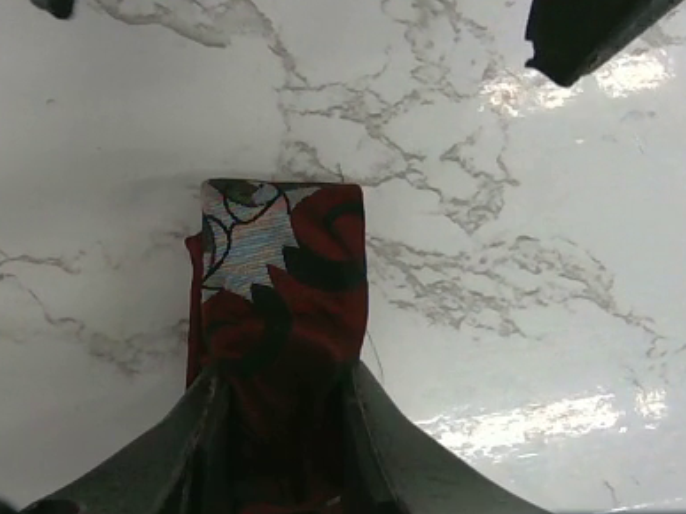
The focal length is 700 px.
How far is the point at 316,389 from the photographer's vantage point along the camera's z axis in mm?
130

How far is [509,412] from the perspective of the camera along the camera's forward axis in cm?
16.5

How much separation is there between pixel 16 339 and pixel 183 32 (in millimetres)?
80

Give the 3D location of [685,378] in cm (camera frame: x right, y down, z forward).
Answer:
(8.1, 2.9, 16.9)

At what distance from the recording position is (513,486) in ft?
0.543

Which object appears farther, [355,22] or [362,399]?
[355,22]

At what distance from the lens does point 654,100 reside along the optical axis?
0.168 metres

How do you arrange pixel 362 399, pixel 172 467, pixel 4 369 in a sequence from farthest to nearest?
1. pixel 4 369
2. pixel 362 399
3. pixel 172 467

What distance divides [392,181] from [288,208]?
32mm

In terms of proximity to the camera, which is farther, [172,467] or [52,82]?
[52,82]

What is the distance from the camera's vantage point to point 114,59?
6.13 inches

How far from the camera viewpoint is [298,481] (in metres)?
0.132

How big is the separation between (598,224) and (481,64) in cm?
4.6

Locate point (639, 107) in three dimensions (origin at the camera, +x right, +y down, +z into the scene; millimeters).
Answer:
(68, -35, 167)

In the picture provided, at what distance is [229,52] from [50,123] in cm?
4.4

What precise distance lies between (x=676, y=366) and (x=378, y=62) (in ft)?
0.329

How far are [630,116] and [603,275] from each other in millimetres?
37

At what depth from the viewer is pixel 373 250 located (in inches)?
6.37

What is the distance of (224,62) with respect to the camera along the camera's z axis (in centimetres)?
15.8

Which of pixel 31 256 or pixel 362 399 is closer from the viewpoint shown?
pixel 362 399

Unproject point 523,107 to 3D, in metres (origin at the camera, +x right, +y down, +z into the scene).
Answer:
(0.041, -0.034, 0.165)

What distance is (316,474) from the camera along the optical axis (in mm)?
132

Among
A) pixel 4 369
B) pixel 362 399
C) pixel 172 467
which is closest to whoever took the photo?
pixel 172 467
